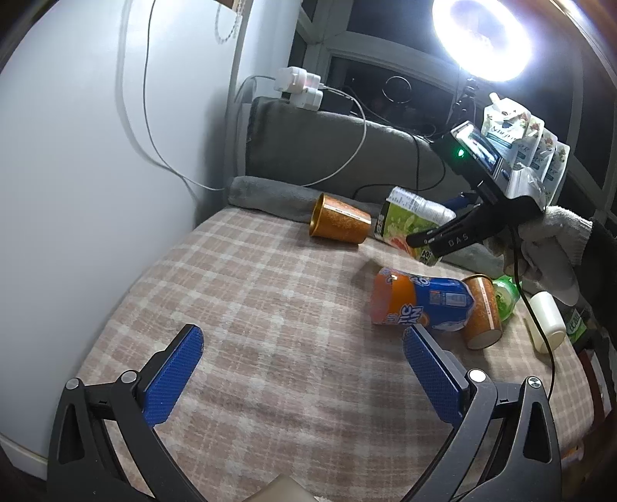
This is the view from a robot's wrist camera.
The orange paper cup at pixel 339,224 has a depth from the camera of 34.2 centimetres.
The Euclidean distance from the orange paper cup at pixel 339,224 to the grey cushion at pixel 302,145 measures 17.1 centimetres.
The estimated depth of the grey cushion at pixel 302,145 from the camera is 39.4 centimetres.
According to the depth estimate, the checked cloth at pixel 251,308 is 24.1 centimetres from the camera.
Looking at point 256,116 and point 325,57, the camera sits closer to point 256,116.
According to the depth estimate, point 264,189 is 39.4 centimetres from the camera.
